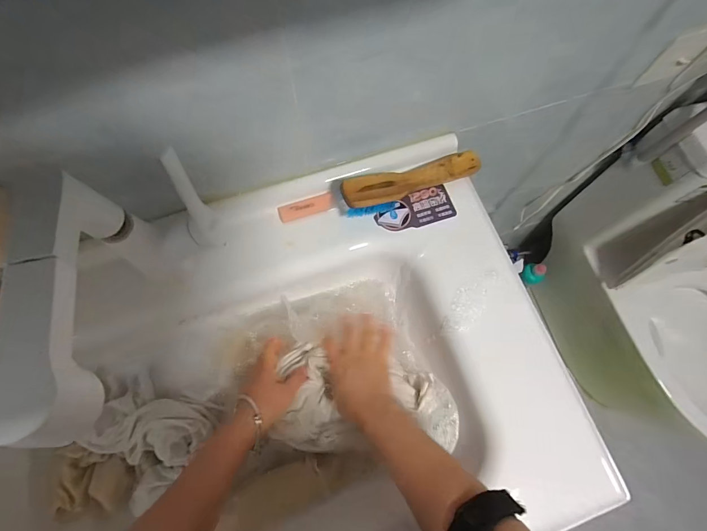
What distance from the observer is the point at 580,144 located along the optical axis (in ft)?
2.22

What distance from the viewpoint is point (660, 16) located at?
0.42m

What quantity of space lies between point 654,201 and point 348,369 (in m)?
0.76

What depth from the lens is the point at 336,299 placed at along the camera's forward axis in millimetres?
529

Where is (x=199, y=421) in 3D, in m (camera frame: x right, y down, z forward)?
(-0.195, 0.198, 0.448)

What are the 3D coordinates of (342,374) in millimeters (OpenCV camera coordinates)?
(-14, 139, 452)

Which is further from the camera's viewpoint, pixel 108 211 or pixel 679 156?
pixel 679 156

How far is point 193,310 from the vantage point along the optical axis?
18.81 inches

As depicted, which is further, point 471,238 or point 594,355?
point 594,355

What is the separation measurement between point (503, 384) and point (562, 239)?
81.0 cm

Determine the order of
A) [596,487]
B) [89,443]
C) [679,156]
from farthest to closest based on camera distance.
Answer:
1. [679,156]
2. [89,443]
3. [596,487]

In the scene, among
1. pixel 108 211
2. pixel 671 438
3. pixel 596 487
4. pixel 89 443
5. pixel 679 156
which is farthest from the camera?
pixel 671 438

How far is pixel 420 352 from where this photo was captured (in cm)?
49.9

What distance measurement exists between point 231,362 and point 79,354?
0.675ft

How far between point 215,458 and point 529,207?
0.74m

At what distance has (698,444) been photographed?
106.1 centimetres

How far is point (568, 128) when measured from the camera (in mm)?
618

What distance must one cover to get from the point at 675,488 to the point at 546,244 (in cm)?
88.7

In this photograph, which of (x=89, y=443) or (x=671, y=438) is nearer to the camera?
(x=89, y=443)

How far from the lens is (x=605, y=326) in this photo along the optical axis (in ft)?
3.51

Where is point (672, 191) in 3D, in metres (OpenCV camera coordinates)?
(0.634, -0.147, 0.703)

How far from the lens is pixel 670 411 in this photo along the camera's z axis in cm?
107.6

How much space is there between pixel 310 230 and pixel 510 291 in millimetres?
273
